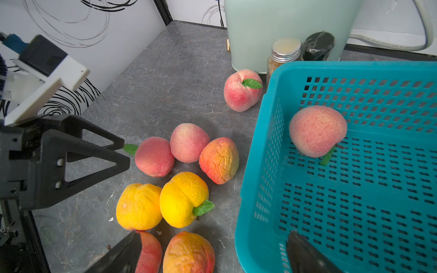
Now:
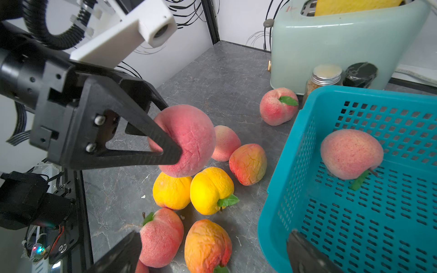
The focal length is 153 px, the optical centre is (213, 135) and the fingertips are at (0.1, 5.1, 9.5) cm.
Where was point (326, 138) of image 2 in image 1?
[293, 118]
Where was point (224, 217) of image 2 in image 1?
[204, 222]
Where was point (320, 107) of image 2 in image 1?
[284, 87]
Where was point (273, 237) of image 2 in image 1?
[252, 245]
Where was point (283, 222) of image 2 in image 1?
[262, 218]
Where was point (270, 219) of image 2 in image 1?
[247, 225]
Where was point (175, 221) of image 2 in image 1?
[148, 245]
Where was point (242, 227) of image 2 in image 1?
[224, 228]
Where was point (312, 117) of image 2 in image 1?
[277, 99]
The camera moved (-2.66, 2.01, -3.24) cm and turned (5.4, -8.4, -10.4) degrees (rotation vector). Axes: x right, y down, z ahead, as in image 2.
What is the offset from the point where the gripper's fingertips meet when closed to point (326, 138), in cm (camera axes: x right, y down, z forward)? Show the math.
In image 1: (293, 118)
Lens distortion: small, but non-square pixels can throw off triangulation
Estimated depth ≈ 25.8 cm
Right of the camera = (x - centre x) * depth / focal length = (326 - 213) * 25.8 / 153 = 19.1 cm
Down from the camera = (y - centre y) * depth / focal length = (138 - 135) * 25.8 / 153 = 0.5 cm
From the fingertips = (right, down, depth) - fingertips = (19.1, 0.5, 25.8) - (0.1, 5.1, 9.5) = (19.0, -4.6, 16.3) cm
Between the fingers? no
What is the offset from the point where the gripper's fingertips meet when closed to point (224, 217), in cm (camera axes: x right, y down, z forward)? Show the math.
In image 1: (204, 222)
Lens distortion: small
Corrected for the turn = (204, 222) rotated by (-5.4, 8.4, 10.4) degrees = (209, 240)
Disparity in y = 240 - 217 = 23 px
Pixels from centre = 240 - 135 = 105 px
Depth = (focal length * move down - pixels from centre * move ahead) / disparity = (153 * 2.01 - 105 * (-3.24)) / 23 = (307.53 - (-340.2)) / 23 = 647.73 / 23 = 28.2 cm
Right of the camera ≈ 2.0 cm
Down from the camera ≈ 14.2 cm
From the fingertips = (right, down, depth) - fingertips = (2.0, 14.2, 28.2) - (0.1, 5.1, 9.5) = (1.9, 9.1, 18.7) cm
Between the fingers? no
